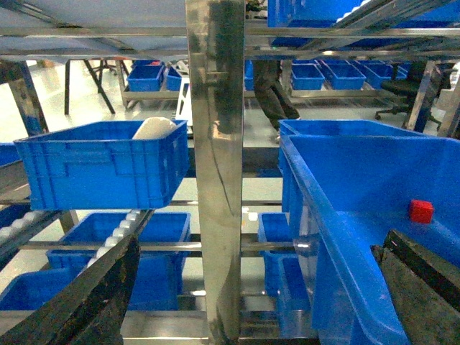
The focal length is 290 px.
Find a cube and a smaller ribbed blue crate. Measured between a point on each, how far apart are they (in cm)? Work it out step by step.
Cube: pixel (420, 210), depth: about 59.6 cm
Smaller ribbed blue crate: pixel (101, 169), depth: about 63.3 cm
Difference across the image: about 67.4 cm
Depth difference = 63.3 - 59.6 = 3.7 cm
Total distance = sqrt(difference across the image^2 + depth difference^2) = sqrt(67.4^2 + 3.7^2) = 67.5 cm
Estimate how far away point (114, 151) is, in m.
0.62
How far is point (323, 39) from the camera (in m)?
0.58
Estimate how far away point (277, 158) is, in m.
1.07
